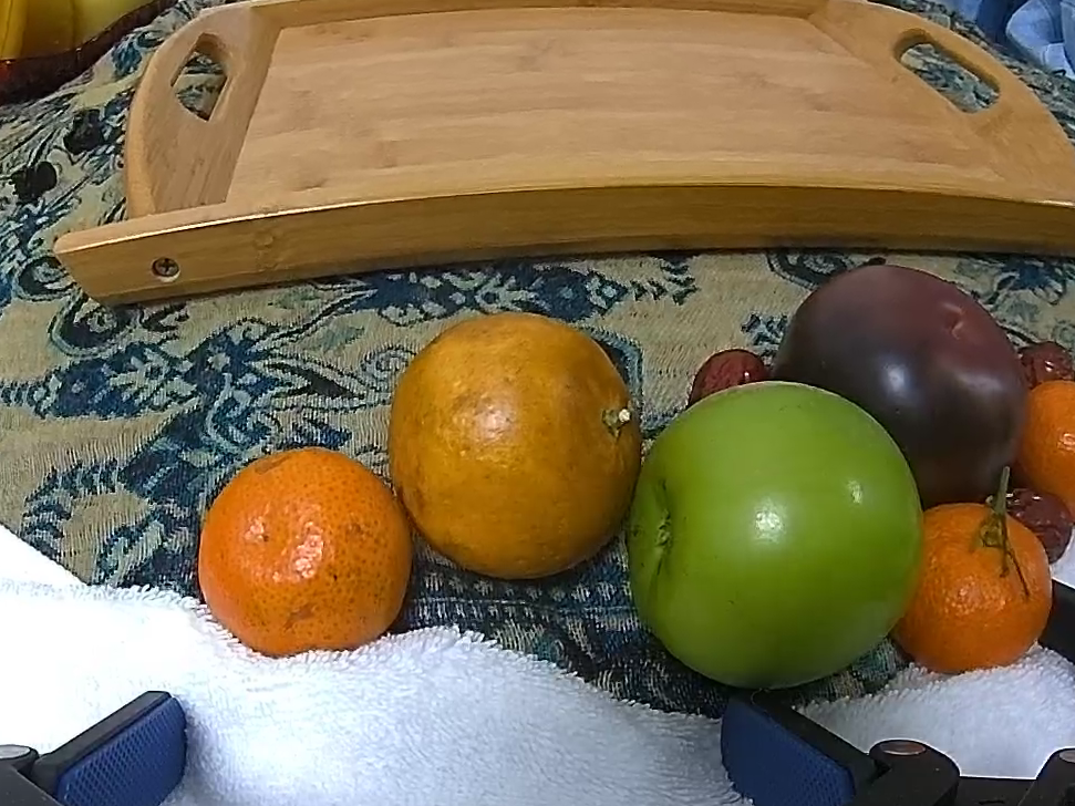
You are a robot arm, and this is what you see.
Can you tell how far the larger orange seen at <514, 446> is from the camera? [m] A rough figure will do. 0.15 m
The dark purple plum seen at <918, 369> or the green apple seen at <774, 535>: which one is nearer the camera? the green apple
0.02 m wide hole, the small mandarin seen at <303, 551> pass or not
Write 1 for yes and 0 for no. 0
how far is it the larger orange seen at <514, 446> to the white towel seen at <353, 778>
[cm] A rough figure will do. 6 cm
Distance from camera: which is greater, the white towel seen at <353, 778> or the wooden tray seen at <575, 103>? the wooden tray
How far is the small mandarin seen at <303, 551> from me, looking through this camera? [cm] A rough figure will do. 15 cm
